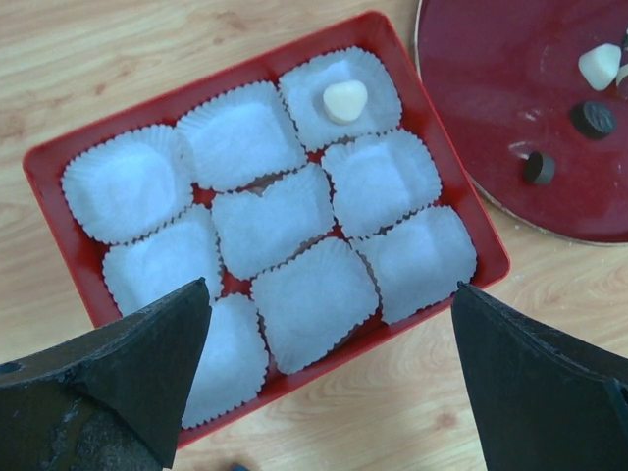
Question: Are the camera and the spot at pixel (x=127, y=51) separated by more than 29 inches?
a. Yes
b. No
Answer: b

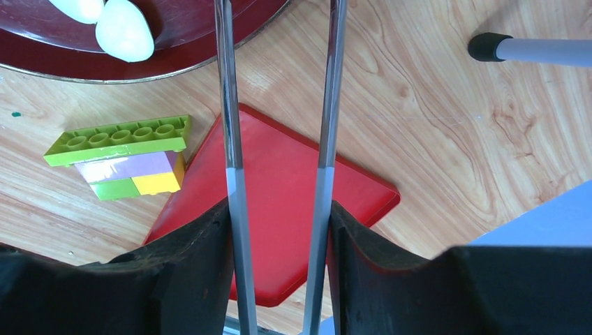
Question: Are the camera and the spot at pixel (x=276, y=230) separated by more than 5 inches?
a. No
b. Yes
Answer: b

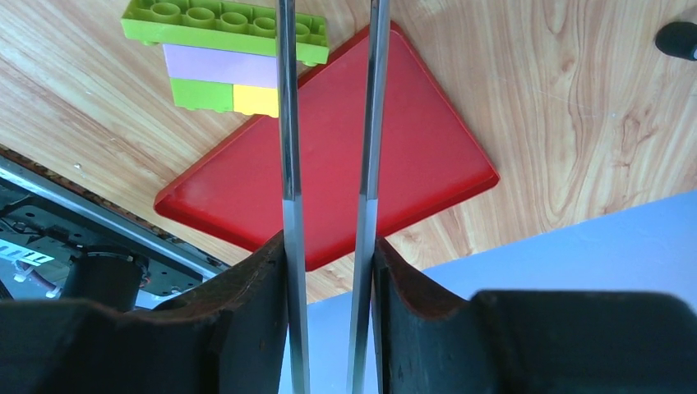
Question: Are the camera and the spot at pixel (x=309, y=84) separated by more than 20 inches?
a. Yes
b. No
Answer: b

